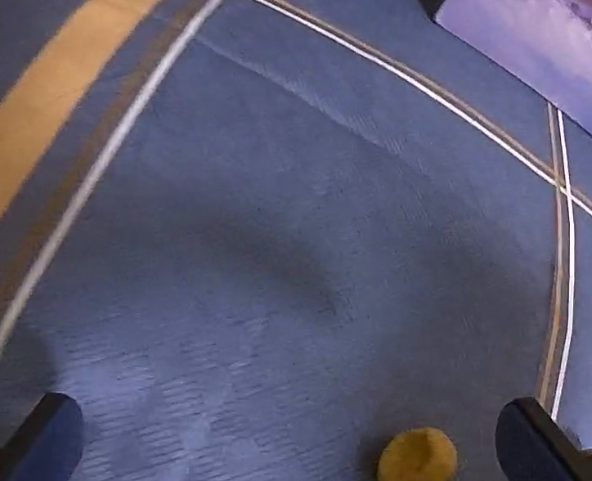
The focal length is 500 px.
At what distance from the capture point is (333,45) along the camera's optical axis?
214 millimetres

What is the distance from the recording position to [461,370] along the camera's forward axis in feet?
0.568

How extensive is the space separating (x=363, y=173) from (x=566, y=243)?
0.116 m

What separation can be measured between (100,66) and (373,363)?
0.470 feet

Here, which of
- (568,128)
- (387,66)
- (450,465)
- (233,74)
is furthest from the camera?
(568,128)

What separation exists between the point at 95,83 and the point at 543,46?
23.7 cm

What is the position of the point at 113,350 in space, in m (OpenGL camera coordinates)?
(-0.052, -0.031, -0.134)

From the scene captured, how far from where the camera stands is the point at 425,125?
215mm

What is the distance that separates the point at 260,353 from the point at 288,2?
0.530 feet

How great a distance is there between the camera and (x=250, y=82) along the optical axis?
0.188 m

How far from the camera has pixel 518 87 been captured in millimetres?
263

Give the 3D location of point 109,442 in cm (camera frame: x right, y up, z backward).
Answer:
(-5.1, -5.6, -12.3)

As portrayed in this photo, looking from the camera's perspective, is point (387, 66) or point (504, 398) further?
point (387, 66)

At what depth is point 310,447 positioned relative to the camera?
5.66 inches

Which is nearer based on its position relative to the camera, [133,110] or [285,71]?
[133,110]

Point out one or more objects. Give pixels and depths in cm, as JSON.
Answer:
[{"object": "yellow fruit", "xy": [416, 462], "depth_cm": 13.7}]

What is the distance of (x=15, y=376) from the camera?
0.120m

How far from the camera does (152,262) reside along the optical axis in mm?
148
